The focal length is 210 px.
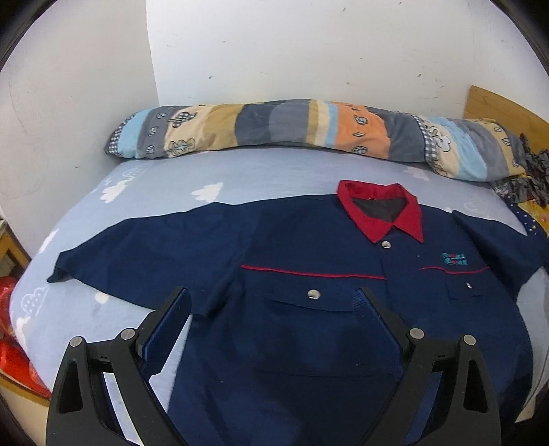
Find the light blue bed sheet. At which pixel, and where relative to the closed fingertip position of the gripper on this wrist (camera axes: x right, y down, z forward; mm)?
(165, 178), offset (-307, -181, 409)

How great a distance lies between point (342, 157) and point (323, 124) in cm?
11.4

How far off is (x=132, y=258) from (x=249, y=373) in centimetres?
27.0

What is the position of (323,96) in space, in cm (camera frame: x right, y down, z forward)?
(25.9, -68.2, 91.0)

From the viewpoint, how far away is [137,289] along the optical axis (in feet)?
0.870

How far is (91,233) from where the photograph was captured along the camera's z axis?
1.246ft

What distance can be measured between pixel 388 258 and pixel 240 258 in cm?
21.7

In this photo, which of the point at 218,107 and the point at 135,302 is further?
the point at 218,107

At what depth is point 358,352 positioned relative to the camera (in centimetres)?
19.2

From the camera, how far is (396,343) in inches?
2.42

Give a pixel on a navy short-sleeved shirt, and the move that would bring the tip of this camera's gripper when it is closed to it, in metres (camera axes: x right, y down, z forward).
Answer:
(309, 309), offset (0.044, 0.060, 0.109)

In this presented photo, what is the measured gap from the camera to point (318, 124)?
555mm

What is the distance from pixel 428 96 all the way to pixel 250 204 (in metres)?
1.222

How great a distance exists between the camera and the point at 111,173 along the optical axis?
2.116ft

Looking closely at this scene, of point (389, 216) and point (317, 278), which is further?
point (389, 216)

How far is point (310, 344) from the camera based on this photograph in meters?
0.206

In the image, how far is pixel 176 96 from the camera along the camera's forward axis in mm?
938

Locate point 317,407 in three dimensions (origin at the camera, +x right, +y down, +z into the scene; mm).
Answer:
(44, 174, 150)

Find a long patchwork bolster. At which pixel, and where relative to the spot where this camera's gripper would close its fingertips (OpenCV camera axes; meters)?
[309, 127], offset (0.106, -0.332, 0.428)

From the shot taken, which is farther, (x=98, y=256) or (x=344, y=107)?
(x=344, y=107)

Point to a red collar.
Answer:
[381, 213]
